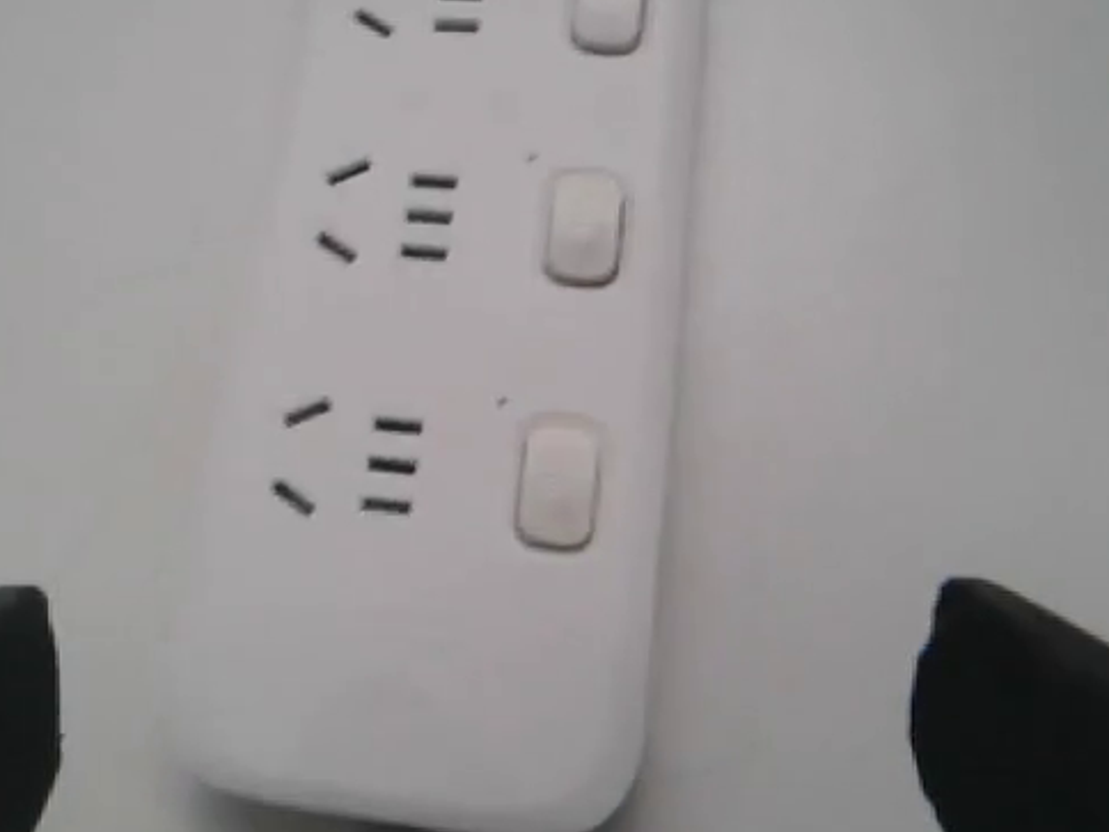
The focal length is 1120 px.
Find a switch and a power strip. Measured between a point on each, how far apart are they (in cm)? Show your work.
Switch: at (608, 21), depth ~ 18.8 cm
Power strip: at (415, 619), depth ~ 16.3 cm
Gap across the image ~ 10.0 cm
Depth gap = 18.8 - 16.3 = 2.5 cm
Distance = sqrt(gap across the image**2 + depth gap**2) = sqrt(10.0**2 + 2.5**2) = 10.3 cm
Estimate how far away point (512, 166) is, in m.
0.183
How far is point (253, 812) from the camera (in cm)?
18.6
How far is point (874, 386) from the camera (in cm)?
19.7
